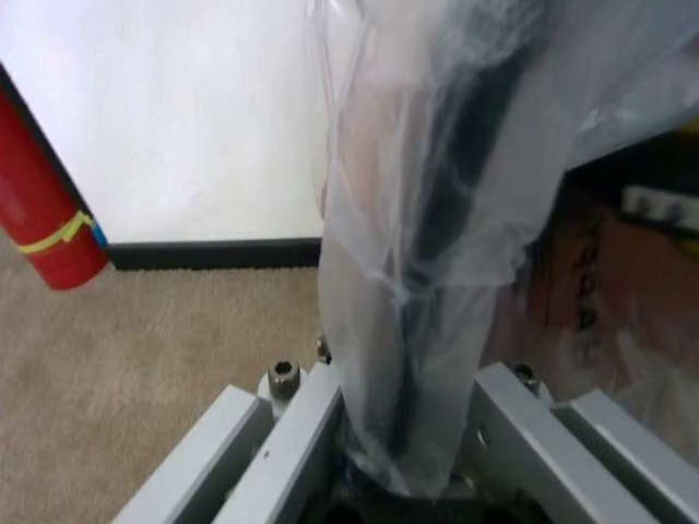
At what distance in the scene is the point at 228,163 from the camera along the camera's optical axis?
0.536 m

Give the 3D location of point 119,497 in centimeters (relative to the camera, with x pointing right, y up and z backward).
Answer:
(-28.5, -21.6, -43.9)

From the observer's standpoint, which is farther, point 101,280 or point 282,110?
point 101,280

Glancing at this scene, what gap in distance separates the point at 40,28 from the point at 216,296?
0.354 meters

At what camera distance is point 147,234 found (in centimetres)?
62.7

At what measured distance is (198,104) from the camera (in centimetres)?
48.8

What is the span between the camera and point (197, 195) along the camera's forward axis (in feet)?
1.881

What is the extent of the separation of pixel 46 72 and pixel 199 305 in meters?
0.320

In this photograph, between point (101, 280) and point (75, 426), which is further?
point (101, 280)

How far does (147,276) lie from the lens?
25.59 inches

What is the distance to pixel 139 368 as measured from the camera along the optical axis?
54.2 cm

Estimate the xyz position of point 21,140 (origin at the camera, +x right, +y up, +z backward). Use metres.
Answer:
(-0.499, 0.145, -0.537)

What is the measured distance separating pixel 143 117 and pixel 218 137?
109 mm

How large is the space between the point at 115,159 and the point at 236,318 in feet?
0.864

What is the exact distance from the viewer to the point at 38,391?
1.747 ft

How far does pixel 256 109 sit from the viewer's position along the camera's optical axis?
0.487m

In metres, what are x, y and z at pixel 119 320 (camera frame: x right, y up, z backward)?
(-0.388, -0.069, -0.598)

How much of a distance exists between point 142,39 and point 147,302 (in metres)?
0.325

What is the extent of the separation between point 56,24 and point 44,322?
1.242 feet

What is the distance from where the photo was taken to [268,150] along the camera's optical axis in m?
0.519
